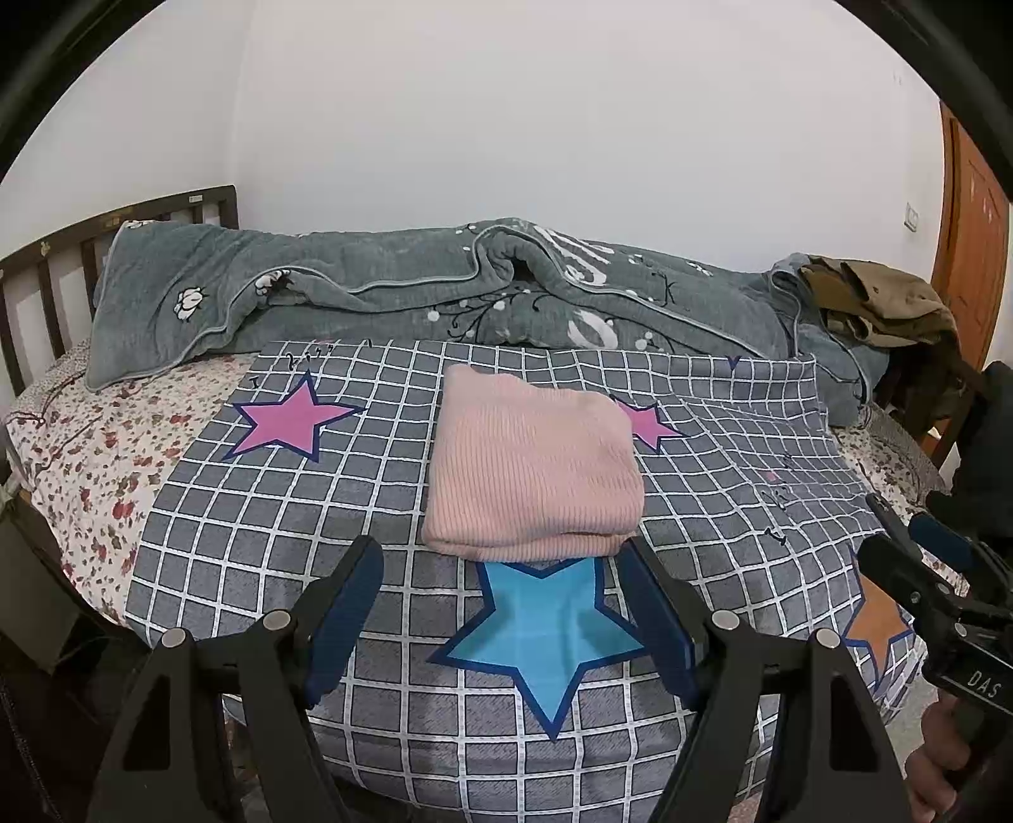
1. the pink ribbed knit garment, width
A) 0.504 metres
B) 0.356 metres
C) 0.178 metres
D) 0.251 metres
C
2. In this picture, how far from the camera is the grey quilt @ (181, 292)?
A) 0.513 metres
B) 0.343 metres
A
